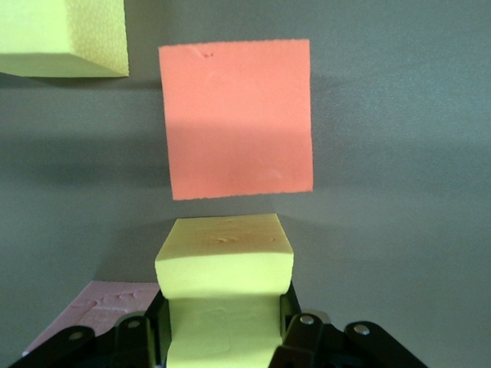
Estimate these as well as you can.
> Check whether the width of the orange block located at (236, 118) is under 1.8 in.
No
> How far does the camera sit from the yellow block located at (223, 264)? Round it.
~5 in
